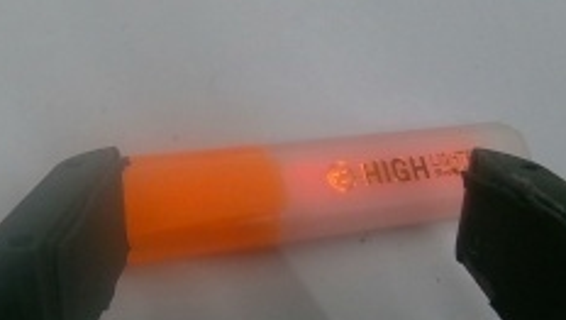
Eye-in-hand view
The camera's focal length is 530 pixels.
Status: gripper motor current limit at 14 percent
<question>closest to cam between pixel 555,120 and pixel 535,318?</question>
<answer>Pixel 535,318</answer>
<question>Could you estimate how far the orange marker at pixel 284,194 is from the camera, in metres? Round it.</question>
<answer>About 0.12 m</answer>
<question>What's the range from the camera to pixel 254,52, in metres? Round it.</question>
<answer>About 0.15 m</answer>
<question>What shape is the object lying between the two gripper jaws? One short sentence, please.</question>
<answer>It is a long, narrow shape with rounded corners at its visible end.</answer>
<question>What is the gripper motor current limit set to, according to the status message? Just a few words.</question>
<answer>14 percent</answer>
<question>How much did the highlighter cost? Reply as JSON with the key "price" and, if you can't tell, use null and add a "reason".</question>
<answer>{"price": null, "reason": "The photo doesn't show what it cost."}</answer>
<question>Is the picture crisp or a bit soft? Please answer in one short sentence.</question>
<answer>The picture is a bit soft and hazy.</answer>
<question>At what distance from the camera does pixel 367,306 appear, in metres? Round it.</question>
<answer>About 0.14 m</answer>
